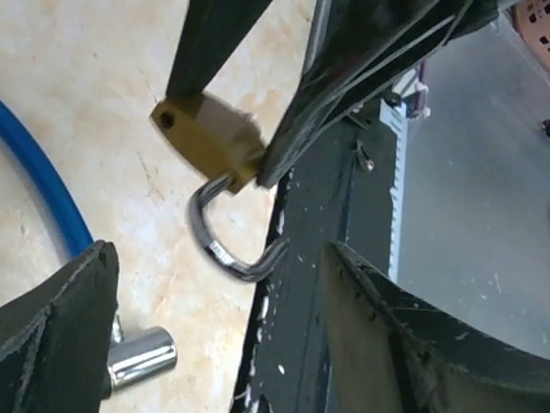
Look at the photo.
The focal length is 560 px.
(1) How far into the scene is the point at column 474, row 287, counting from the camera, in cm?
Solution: 55.2 cm
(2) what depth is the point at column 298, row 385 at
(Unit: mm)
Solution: 365 mm
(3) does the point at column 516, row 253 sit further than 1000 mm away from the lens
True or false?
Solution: false
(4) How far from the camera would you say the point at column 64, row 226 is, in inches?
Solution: 10.9 in
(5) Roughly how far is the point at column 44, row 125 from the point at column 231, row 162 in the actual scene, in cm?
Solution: 16.7 cm
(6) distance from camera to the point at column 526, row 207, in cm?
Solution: 69.2 cm
